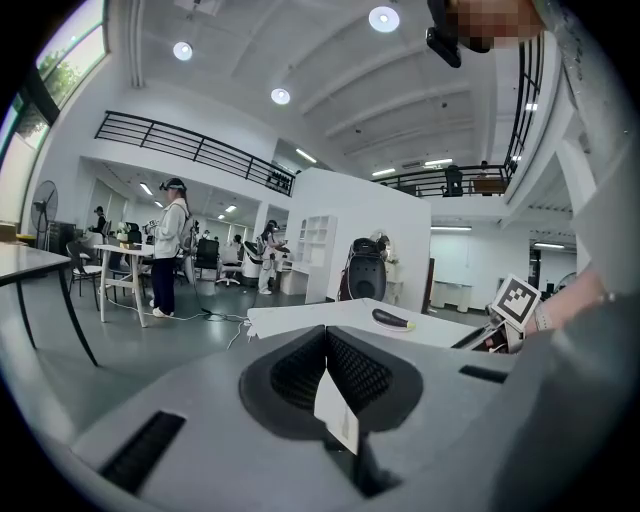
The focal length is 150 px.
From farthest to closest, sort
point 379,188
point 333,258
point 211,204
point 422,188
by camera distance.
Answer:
1. point 211,204
2. point 422,188
3. point 333,258
4. point 379,188

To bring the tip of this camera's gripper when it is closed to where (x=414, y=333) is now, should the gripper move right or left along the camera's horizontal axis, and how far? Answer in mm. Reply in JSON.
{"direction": "right", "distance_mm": 282}

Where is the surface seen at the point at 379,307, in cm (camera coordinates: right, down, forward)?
(28.1, 26.4, 69.1)

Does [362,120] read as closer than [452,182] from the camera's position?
No

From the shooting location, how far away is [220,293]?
7.615 ft

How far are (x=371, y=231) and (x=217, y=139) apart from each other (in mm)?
4442

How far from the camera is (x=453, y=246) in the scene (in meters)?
3.381

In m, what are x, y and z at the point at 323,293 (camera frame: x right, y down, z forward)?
(0.028, 0.812, 3.007)

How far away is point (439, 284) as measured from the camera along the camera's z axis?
332.7 centimetres

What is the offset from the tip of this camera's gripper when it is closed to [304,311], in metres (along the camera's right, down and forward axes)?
(-0.070, 0.150, 0.398)

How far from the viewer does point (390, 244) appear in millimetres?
2313

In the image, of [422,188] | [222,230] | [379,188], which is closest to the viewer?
[379,188]

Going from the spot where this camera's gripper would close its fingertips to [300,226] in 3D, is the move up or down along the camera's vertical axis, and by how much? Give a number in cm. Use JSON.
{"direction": "up", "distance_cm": 77.3}

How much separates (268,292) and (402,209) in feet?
9.378

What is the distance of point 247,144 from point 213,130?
1.019m

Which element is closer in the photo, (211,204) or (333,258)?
(333,258)

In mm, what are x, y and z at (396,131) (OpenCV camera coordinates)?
(2680, -4416, 4232)

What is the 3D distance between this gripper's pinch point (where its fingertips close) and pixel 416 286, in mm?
2354

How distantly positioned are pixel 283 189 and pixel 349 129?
3.429 metres

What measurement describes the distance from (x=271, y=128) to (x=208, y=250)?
408.1cm

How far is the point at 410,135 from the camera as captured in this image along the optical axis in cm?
410.1

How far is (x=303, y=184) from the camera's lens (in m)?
4.065

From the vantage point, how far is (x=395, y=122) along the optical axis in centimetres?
387.4

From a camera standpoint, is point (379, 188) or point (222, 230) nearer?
point (379, 188)

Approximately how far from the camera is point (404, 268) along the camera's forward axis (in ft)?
6.992

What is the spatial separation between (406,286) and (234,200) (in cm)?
507.2

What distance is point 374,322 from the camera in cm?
48.4
